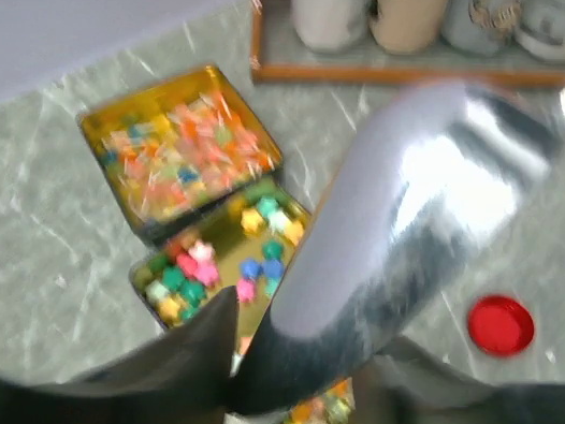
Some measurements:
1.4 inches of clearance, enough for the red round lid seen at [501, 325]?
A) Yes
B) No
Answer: B)
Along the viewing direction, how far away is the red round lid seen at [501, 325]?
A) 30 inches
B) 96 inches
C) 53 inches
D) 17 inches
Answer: D)
